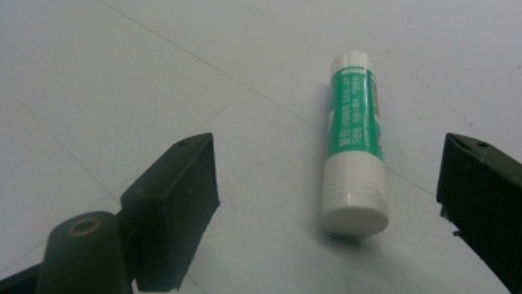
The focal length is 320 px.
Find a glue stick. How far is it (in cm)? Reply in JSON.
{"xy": [354, 209], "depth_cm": 11.9}
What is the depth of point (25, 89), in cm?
19.1
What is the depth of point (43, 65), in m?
0.205
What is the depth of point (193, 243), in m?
0.082
